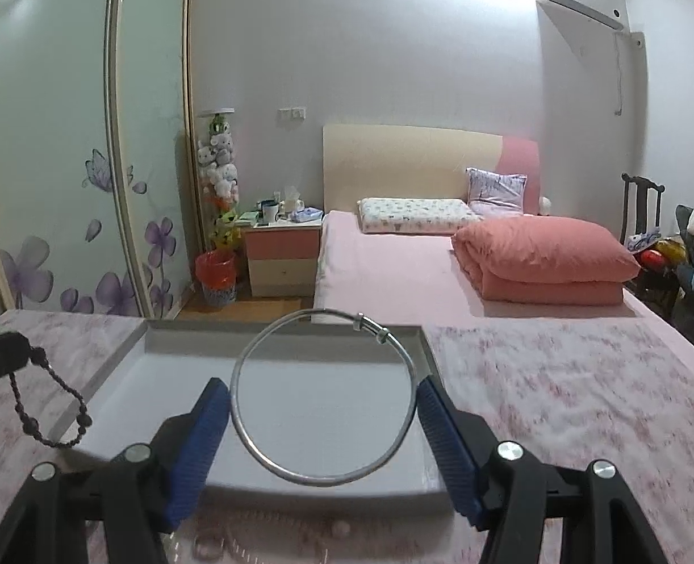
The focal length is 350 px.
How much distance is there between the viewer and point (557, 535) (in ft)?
0.529

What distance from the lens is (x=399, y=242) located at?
1677mm

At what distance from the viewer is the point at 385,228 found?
1.791 m

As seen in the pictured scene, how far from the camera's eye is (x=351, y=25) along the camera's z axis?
1777mm

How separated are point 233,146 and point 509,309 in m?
1.869

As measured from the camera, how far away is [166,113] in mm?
1652

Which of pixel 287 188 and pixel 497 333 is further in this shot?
pixel 287 188

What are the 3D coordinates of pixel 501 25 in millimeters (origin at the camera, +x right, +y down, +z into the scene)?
(1088, -1766, 1739)

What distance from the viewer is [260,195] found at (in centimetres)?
218.7

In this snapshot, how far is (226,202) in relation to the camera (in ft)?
6.640

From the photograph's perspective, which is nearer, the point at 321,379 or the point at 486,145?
the point at 321,379

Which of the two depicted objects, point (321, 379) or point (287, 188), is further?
point (287, 188)

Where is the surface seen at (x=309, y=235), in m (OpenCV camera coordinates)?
(-0.208, -0.260, 1.955)

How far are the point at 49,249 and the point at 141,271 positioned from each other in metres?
0.612

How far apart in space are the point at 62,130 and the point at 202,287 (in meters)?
1.263

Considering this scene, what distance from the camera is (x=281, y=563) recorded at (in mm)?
161

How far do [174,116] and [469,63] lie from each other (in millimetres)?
1900
